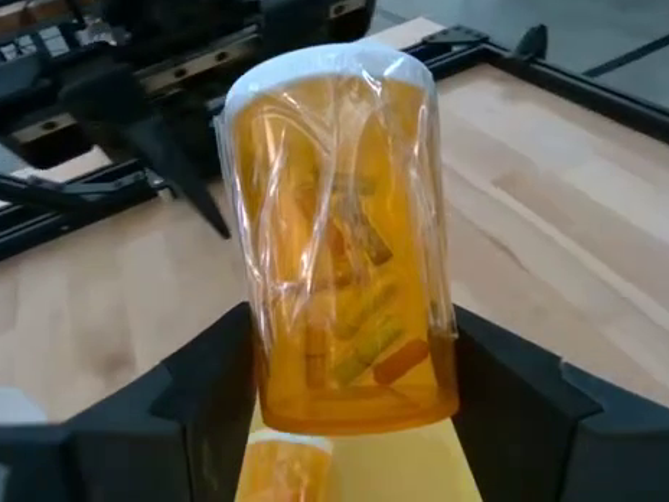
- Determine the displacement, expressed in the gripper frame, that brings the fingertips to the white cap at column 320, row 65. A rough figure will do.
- left: 9 mm, up: 56 mm, back: 0 mm
